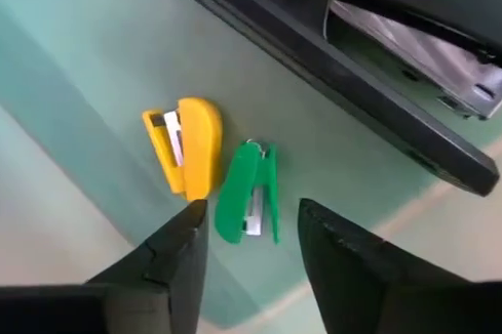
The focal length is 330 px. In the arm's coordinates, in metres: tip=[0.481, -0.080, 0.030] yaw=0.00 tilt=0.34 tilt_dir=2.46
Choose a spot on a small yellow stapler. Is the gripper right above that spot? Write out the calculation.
Small yellow stapler: at (187, 160)
Where the gripper would land: (264, 197)
Gap right in the picture ≈ -0.028 m
Gap up in the picture ≈ 0.015 m
Picture right, in the arm's axes = (cos(yaw), sin(yaw)) = (cos(0.00), sin(0.00)) = (1.000, 0.000)
Picture up, in the arm's axes = (-sin(yaw), cos(yaw)) = (0.000, 1.000)
Move = gap right · picture right + gap up · picture up = -0.028 · (1.000, 0.000) + 0.015 · (0.000, 1.000) = (-0.028, 0.015) m
Goal = tip + move = (0.481, -0.080) + (-0.028, 0.015) = (0.453, -0.065) m
Distance to move = √((-0.028)² + 0.015²) = 0.032 m
Lined up (within 0.02 m)? 0.032 ≥ 0.02, so no
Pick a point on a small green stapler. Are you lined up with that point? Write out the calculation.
Small green stapler: at (247, 205)
Where the gripper would land: (264, 197)
Gap right in the picture ≈ -0.006 m
Gap up in the picture ≈ -0.002 m
Picture right, in the arm's axes = (cos(yaw), sin(yaw)) = (cos(0.00), sin(0.00)) = (1.000, 0.000)
Picture up, in the arm's axes = (-sin(yaw), cos(yaw)) = (0.000, 1.000)
Move = gap right · picture right + gap up · picture up = -0.006 · (1.000, 0.000) + (-0.002) · (0.000, 1.000) = (-0.006, -0.002) m
Goal = tip + move = (0.481, -0.080) + (-0.006, -0.002) = (0.475, -0.082) m
Distance to move = √((-0.006)² + (-0.002)²) = 0.006 m
Lined up (within 0.02 m)? 0.006 < 0.02, so yes
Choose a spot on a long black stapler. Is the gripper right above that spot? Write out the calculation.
Long black stapler: at (384, 93)
Where the gripper would land: (264, 197)
Gap right in the picture ≈ 0.037 m
Gap up in the picture ≈ 0.039 m
Picture right, in the arm's axes = (cos(yaw), sin(yaw)) = (cos(0.00), sin(0.00)) = (1.000, 0.000)
Picture up, in the arm's axes = (-sin(yaw), cos(yaw)) = (0.000, 1.000)
Move = gap right · picture right + gap up · picture up = 0.037 · (1.000, 0.000) + 0.039 · (0.000, 1.000) = (0.037, 0.039) m
Goal = tip + move = (0.481, -0.080) + (0.037, 0.039) = (0.518, -0.041) m
Distance to move = √(0.037² + 0.039²) = 0.054 m
Lined up (within 0.02 m)? 0.054 ≥ 0.02, so no
